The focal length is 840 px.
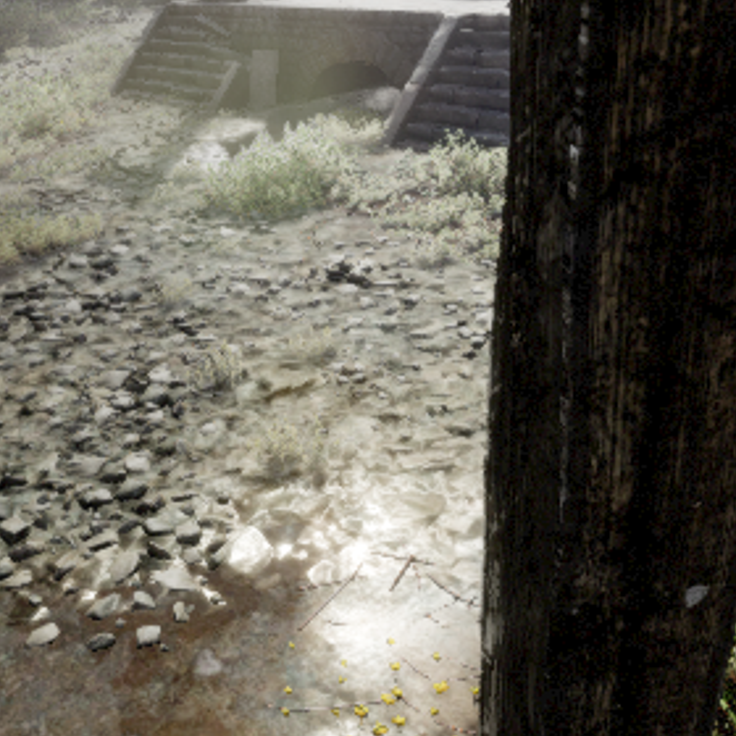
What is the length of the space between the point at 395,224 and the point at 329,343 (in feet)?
9.42

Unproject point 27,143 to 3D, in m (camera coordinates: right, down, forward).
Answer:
(-5.55, -3.66, 12.95)

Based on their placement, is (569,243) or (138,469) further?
(138,469)

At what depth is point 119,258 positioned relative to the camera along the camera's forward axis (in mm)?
8678

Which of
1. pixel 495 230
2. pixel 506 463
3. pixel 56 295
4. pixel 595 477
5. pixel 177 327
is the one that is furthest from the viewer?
pixel 495 230

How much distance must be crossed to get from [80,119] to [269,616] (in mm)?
12773

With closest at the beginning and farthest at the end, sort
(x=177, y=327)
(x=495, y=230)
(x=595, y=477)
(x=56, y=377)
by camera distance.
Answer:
(x=595, y=477) < (x=56, y=377) < (x=177, y=327) < (x=495, y=230)

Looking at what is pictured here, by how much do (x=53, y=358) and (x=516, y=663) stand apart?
6.07m

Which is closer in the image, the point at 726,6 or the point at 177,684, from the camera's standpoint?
the point at 726,6

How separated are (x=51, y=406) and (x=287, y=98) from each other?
1086 cm

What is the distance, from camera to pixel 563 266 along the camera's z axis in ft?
3.22

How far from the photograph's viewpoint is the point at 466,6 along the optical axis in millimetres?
13695

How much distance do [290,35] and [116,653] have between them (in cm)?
1316

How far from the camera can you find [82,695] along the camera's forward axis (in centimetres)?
387

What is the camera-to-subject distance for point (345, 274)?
7960 millimetres

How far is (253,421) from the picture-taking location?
19.2 ft

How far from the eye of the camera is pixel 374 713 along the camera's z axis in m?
3.79

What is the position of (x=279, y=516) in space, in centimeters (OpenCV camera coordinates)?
(-54, 86, 495)

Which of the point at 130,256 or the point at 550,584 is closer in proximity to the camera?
the point at 550,584

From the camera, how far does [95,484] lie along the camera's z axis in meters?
5.25

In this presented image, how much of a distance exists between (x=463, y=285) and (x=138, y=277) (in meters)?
3.21

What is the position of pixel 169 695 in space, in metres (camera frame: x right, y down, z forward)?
(-0.92, 1.49, 3.87)

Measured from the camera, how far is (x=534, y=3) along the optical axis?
971 mm
